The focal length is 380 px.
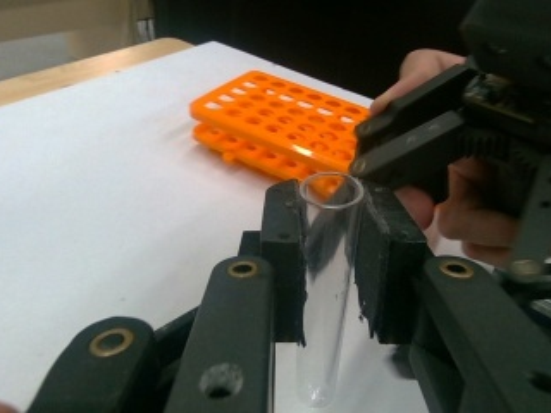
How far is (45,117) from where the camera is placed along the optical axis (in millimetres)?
397

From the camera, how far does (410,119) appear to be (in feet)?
0.541

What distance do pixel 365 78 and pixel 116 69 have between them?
0.763 metres

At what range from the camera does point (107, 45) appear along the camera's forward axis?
1.739m

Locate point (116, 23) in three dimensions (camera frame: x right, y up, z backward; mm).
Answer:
(-701, 811, -1665)

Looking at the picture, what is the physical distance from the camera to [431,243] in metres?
0.320

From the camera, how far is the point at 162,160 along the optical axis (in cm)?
36.6

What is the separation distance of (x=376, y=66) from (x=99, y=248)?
38.87 inches

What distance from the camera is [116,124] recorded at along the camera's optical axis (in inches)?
15.83

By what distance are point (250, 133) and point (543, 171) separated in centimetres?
24.8

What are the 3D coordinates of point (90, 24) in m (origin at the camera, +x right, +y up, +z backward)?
(-0.775, 0.764, -1.586)

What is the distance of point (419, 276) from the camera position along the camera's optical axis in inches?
3.11

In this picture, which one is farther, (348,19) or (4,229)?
(348,19)

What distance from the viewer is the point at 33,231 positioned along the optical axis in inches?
11.06

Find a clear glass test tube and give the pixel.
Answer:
(322,343)

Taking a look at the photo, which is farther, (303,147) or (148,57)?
(148,57)

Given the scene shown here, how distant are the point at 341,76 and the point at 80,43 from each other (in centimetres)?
146.1

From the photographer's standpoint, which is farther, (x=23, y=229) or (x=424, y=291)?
(x=23, y=229)
